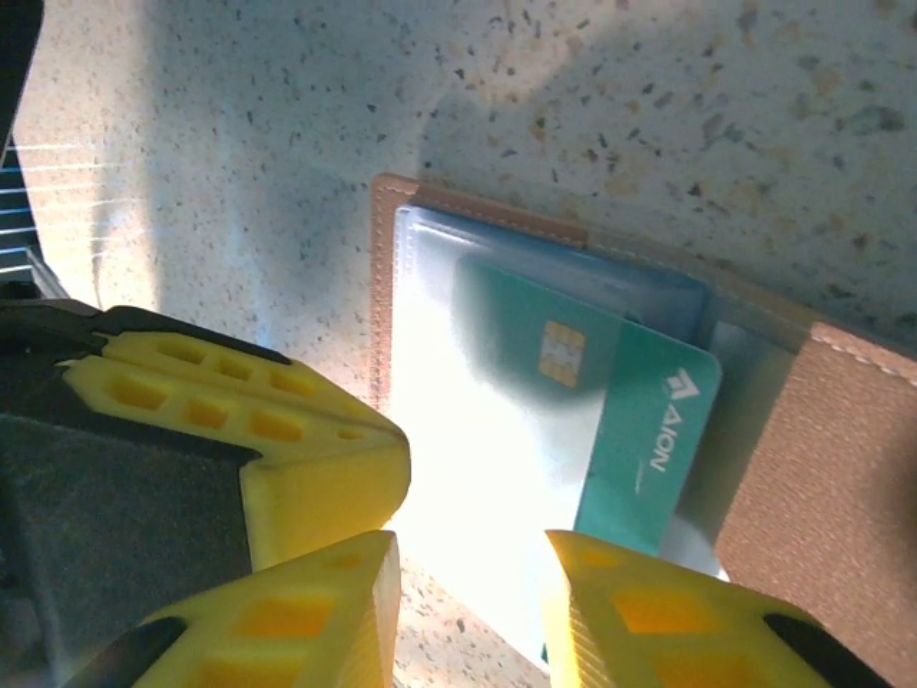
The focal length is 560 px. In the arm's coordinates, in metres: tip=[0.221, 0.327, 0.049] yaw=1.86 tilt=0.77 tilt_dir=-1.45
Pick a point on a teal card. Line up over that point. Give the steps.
Teal card: pixel (602, 403)
Spot straight below the gripper: (553, 497)
Error right in the picture: about 0.009 m
Error up in the picture: about 0.022 m
Picture right, in the arm's axes = (cos(yaw), sin(yaw)) = (cos(1.86), sin(1.86)) = (-0.285, 0.958)
Picture up, in the arm's axes = (-sin(yaw), cos(yaw)) = (-0.958, -0.285)
Move = error right * picture right + error up * picture up = 0.009 * (-0.285, 0.958) + 0.022 * (-0.958, -0.285) = (-0.024, 0.002) m
New position = tip + move = (0.221, 0.327) + (-0.024, 0.002) = (0.197, 0.329) m
Distance to move = sqrt((-0.024)^2 + 0.002^2) = 0.024 m
Already lined up (within 0.02 m)? 0.024 >= 0.02, so no
